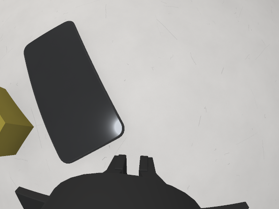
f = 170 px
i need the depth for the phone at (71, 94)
6.2 inches.

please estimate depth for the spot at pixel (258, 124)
6.5 inches.

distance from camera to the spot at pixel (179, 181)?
6.0 inches.

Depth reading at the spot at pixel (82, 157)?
5.9 inches.

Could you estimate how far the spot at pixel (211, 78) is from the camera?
6.9 inches.

